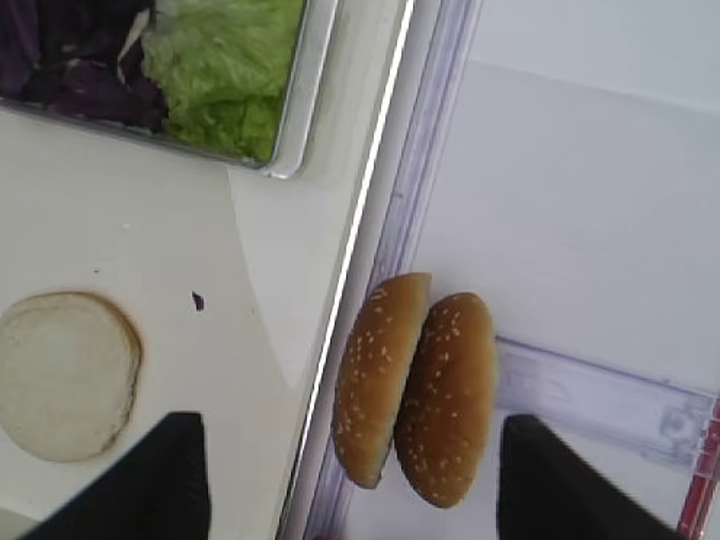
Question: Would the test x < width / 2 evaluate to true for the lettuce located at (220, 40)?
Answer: Yes.

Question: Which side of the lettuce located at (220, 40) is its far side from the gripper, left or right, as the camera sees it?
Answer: Left.

